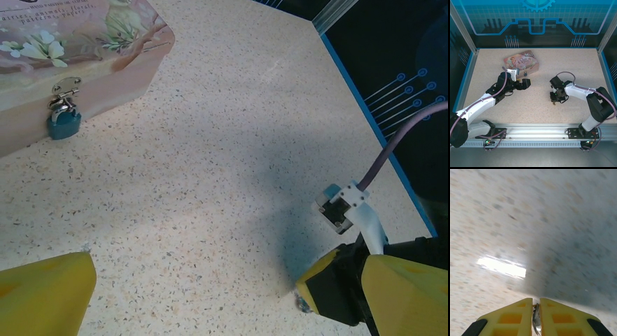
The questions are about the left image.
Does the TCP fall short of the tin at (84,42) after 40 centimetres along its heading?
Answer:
Nope.
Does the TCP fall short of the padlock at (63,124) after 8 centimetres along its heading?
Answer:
Yep.
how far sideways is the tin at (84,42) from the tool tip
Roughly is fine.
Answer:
Left: 11 centimetres.
